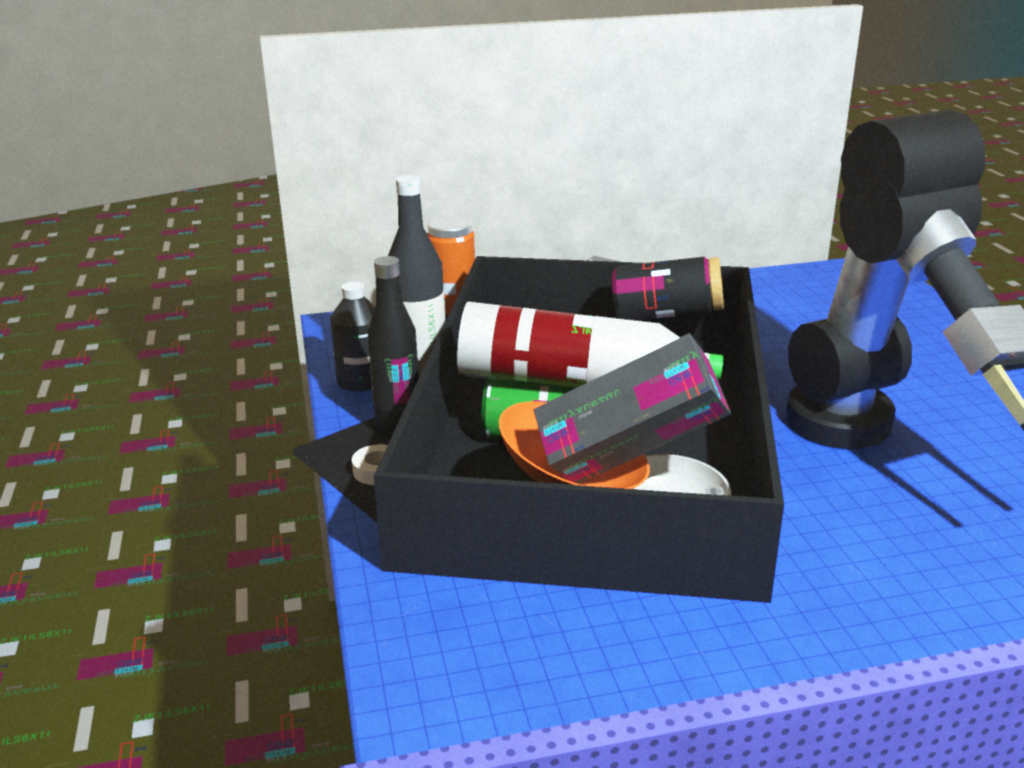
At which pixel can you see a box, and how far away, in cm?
[631, 410], 106.5 cm

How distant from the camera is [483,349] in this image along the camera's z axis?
1233 mm

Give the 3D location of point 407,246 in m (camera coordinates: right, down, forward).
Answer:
(-0.132, -0.174, 1.318)

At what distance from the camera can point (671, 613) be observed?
1.034m

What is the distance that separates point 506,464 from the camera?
1272mm

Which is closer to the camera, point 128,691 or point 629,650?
point 629,650

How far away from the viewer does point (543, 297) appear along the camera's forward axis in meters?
1.570

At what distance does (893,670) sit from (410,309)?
0.842 m

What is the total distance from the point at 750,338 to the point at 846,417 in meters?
0.153

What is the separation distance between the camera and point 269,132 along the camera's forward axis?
4.801 meters

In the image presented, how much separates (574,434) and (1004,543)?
48.3cm

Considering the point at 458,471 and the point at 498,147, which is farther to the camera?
the point at 498,147

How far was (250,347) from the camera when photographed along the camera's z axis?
3281mm

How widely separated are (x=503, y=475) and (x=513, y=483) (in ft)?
0.739

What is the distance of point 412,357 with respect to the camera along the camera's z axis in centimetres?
129.1

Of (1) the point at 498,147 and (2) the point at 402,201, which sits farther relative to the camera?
(1) the point at 498,147

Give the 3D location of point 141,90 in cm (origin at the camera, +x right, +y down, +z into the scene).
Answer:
(-157.2, -124.6, 443.3)

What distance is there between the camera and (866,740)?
2.081ft
